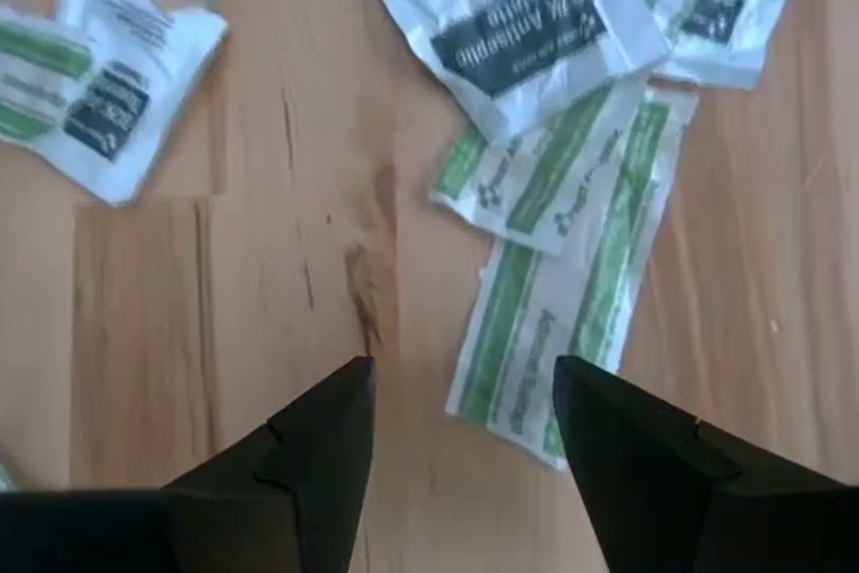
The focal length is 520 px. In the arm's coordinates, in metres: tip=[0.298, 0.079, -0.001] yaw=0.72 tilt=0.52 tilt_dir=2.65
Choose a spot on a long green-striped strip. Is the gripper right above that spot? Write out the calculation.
Long green-striped strip: pixel (565, 263)
Spot straight below the gripper: (477, 374)
Gap right in the image ~ 0.020 m
Gap up in the image ~ 0.025 m
Image right, in the arm's axes = (cos(yaw), sin(yaw)) = (cos(0.72), sin(0.72)) = (0.752, 0.659)
Image up, in the arm's axes = (-sin(yaw), cos(yaw)) = (-0.659, 0.752)
Move = gap right * image right + gap up * image up = 0.020 * (0.752, 0.659) + 0.025 * (-0.659, 0.752) = (-0.001, 0.032) m
Target = tip + move = (0.298, 0.079) + (-0.001, 0.032) = (0.297, 0.111) m
Distance to move = sqrt((-0.001)**2 + 0.032**2) = 0.032 m
Lined up (within 0.02 m)? 0.032 >= 0.02, so no
